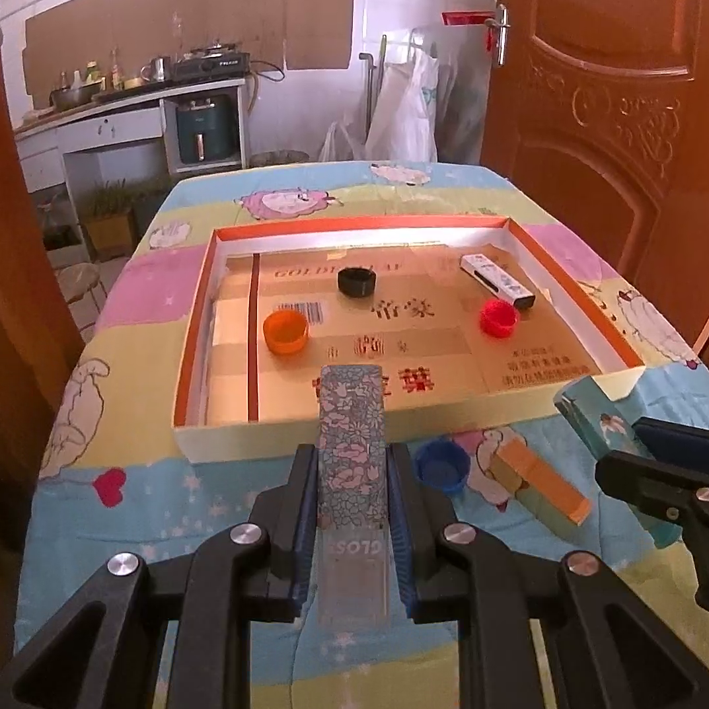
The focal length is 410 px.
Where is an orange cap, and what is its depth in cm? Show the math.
Pixel: (286, 326)
Opposite edges: (263, 332), (308, 332)
Size in pixels = 308 - 263 = 45 px
True size ≈ 3.0 cm
Depth = focal length × true size / size in pixels = 410 × 3.0 / 45 = 27.3 cm
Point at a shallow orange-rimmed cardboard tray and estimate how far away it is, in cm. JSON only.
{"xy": [242, 400], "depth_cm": 24.1}
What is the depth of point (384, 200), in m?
0.490
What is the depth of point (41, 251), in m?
0.223
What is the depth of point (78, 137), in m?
1.235
